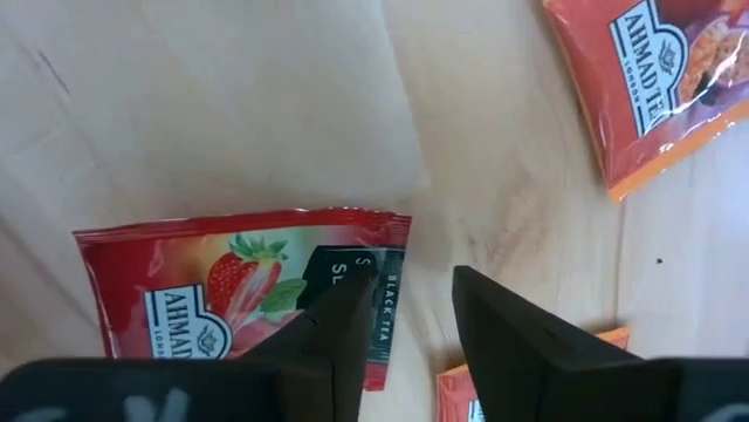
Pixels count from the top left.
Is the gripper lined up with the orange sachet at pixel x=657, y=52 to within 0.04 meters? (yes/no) no
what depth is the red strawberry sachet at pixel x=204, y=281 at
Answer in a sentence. From the lens, the red strawberry sachet at pixel x=204, y=281 is about 0.091 meters away.
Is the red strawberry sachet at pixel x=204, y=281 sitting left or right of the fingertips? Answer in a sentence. To center on the red strawberry sachet at pixel x=204, y=281, the arm must translate left.
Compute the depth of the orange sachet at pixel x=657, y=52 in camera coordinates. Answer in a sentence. The scene depth at the orange sachet at pixel x=657, y=52 is 0.090 meters.
